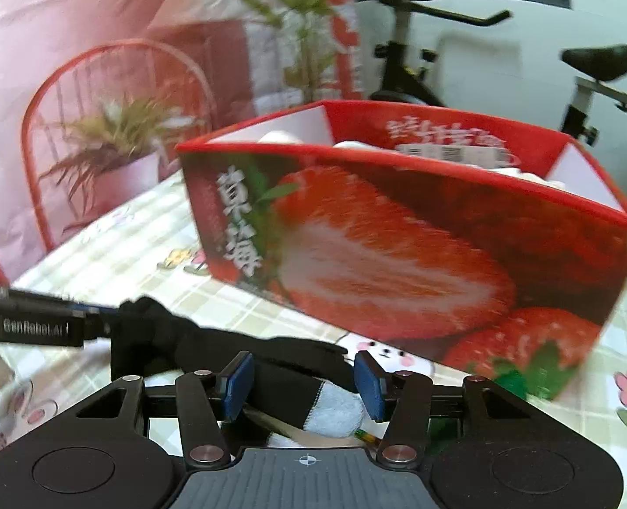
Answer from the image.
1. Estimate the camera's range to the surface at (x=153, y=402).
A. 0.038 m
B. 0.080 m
B
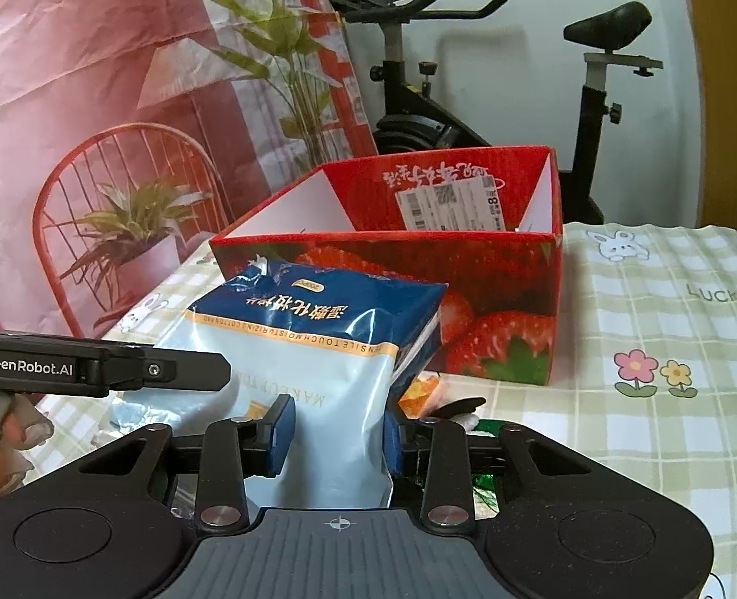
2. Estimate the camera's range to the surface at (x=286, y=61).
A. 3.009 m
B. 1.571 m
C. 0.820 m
C
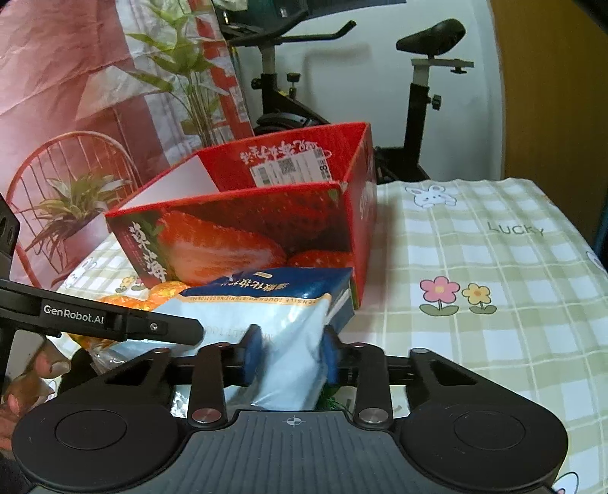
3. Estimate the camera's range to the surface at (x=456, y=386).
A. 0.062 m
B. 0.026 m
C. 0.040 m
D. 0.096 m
A
